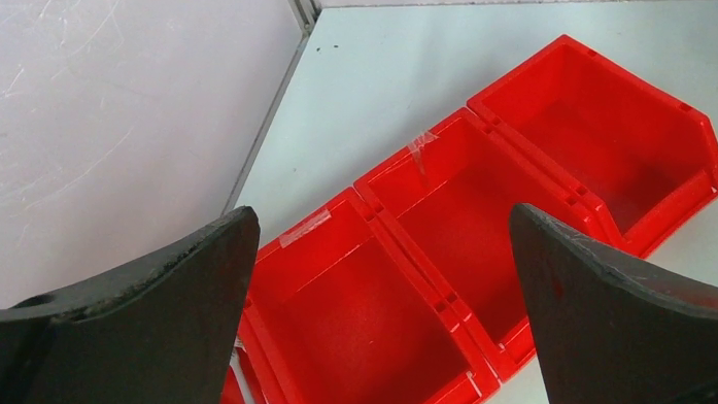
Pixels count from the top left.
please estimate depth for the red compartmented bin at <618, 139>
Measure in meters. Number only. 0.407
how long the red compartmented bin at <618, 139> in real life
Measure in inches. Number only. 7.1
